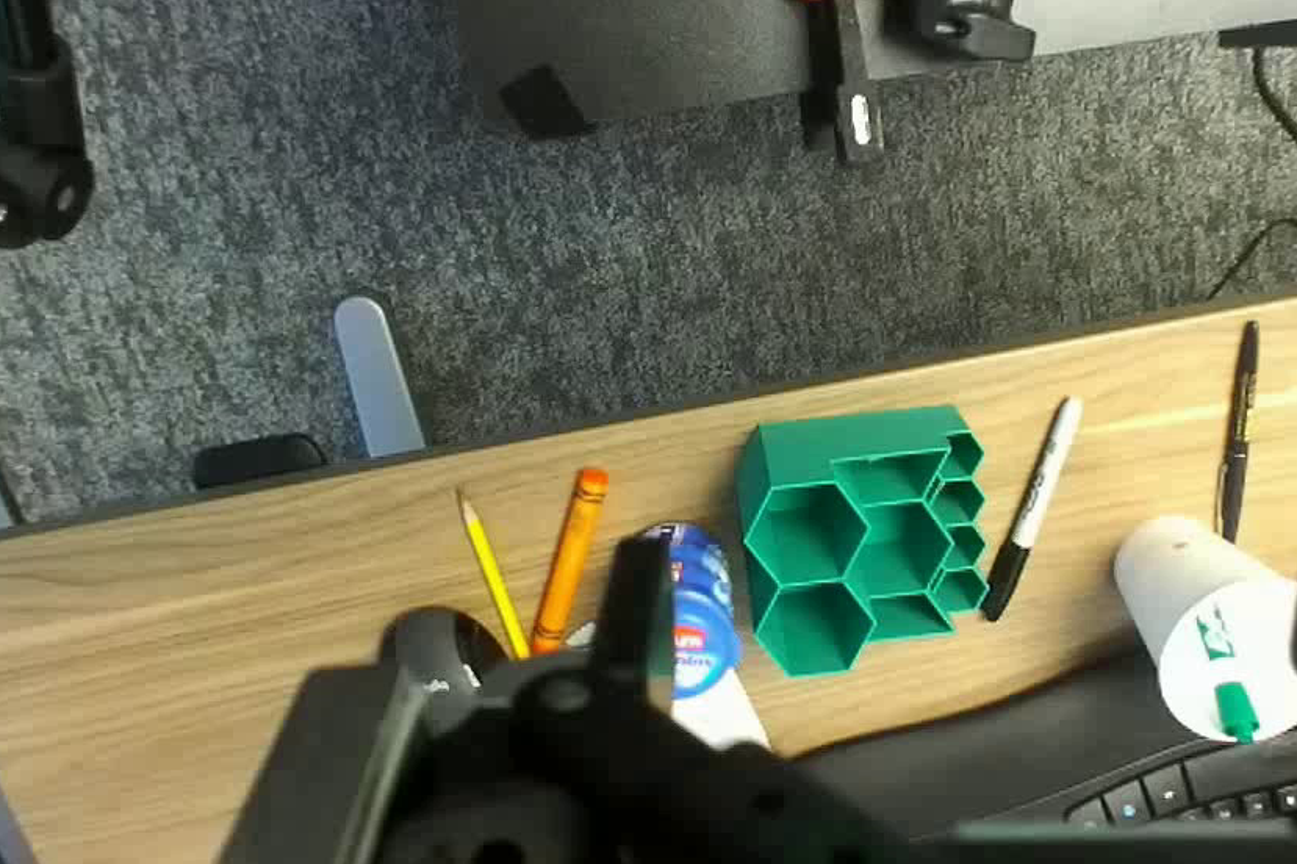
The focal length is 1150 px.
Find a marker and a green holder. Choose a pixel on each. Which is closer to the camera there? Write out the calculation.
Marker: pixel (1009, 561), depth ≈ 65.1 cm
Green holder: pixel (856, 490), depth ≈ 57.0 cm
Compare the depths: 57.0 < 65.1
Closer to the camera: green holder
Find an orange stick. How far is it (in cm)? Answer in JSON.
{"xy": [592, 482], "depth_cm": 60.7}
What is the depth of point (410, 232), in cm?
129.3
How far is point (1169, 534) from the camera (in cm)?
63.7
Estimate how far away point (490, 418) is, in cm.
138.1
